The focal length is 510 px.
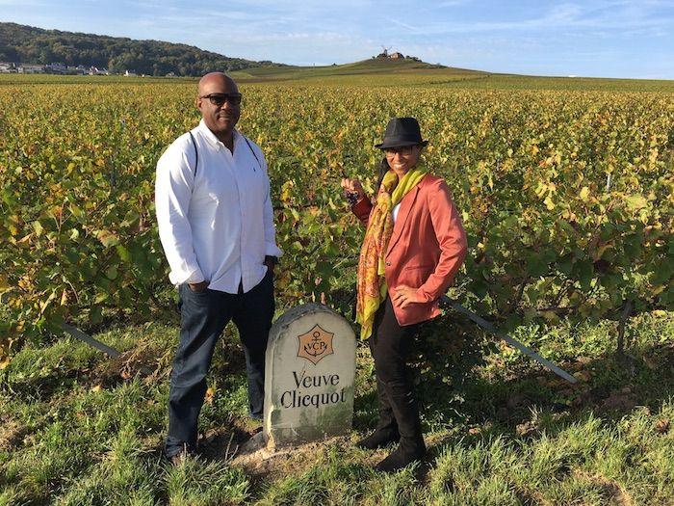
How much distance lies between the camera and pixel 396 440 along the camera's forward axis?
300 centimetres

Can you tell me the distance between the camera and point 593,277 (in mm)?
3068

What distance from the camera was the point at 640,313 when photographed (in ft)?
14.8

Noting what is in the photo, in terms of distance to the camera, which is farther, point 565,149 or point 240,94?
point 565,149

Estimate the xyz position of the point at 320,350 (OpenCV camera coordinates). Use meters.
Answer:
(-0.09, 0.54, 2.84)

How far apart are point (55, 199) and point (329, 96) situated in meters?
24.2

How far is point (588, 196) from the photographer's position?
3232 mm

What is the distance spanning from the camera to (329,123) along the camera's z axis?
12766mm

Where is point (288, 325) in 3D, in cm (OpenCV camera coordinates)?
(-26, 38, 273)

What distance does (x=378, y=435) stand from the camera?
9.71ft

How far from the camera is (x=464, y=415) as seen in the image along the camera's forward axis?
3164 millimetres

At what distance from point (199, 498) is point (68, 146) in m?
6.20

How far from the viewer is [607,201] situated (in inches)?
124

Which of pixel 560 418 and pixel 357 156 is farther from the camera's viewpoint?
pixel 357 156

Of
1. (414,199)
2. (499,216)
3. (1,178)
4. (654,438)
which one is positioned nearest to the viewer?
(414,199)

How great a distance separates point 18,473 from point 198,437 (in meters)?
0.94

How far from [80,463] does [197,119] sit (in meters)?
11.5

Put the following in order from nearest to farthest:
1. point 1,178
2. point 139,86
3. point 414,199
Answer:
point 414,199, point 1,178, point 139,86

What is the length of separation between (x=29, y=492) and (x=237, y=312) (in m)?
1.34

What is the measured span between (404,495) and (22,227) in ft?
9.32

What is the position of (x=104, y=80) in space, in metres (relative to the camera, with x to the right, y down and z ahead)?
(-25.95, -19.24, 57.22)

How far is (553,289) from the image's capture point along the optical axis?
3365mm

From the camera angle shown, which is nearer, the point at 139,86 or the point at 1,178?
the point at 1,178
